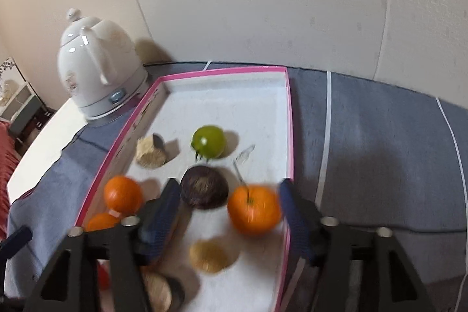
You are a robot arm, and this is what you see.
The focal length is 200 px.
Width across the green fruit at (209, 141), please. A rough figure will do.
~0.03 metres
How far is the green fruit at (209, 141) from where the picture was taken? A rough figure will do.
~0.18 metres
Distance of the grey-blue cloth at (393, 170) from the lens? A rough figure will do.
~0.15 metres
